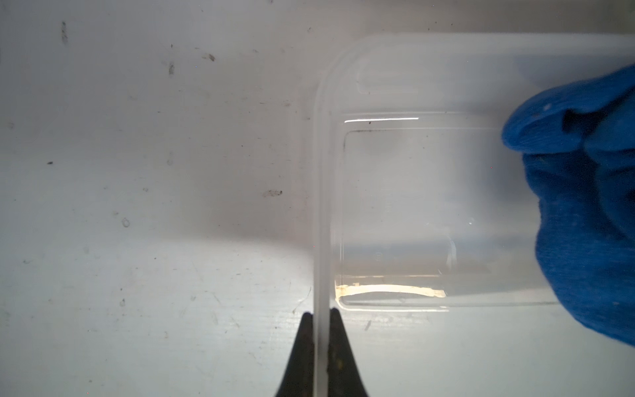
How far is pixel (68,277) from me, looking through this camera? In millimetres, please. About 141 millimetres
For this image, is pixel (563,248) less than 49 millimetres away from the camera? Nope
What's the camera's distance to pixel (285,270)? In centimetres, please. About 14.8 centimetres
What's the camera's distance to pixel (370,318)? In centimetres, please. About 14.8 centimetres
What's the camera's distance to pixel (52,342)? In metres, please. About 0.142 metres
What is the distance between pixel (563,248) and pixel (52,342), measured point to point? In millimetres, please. About 293 millimetres
